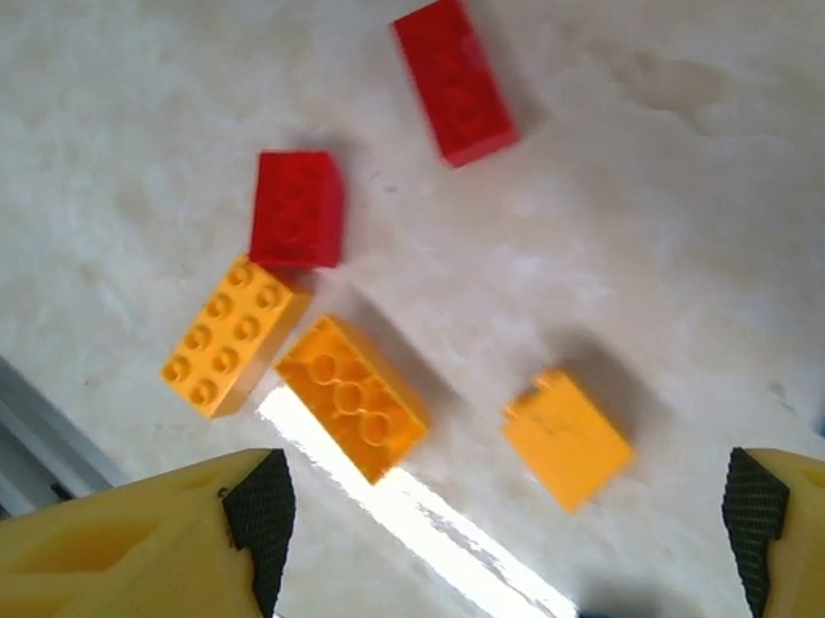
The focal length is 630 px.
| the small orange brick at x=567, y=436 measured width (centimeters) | 4.1 |
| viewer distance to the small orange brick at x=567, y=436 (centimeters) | 21.7 |
